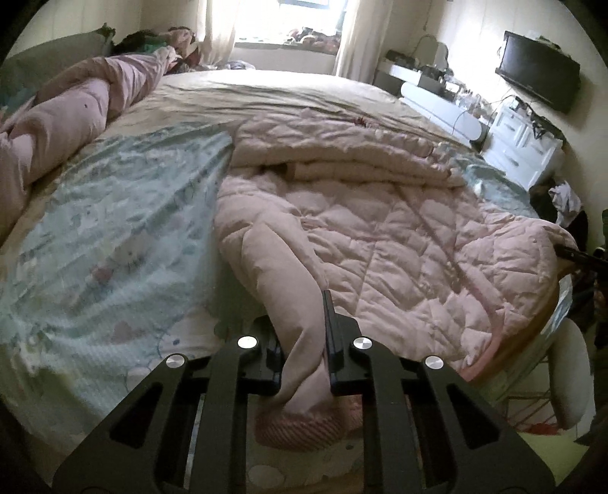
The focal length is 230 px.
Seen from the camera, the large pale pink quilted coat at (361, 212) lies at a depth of 316 millimetres.
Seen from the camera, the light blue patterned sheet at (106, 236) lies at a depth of 258 millimetres.
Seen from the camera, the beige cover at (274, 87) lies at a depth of 894 millimetres.
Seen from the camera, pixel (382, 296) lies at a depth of 210 millimetres.
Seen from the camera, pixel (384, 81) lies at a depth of 2363 millimetres.
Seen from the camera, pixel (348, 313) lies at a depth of 198 millimetres.
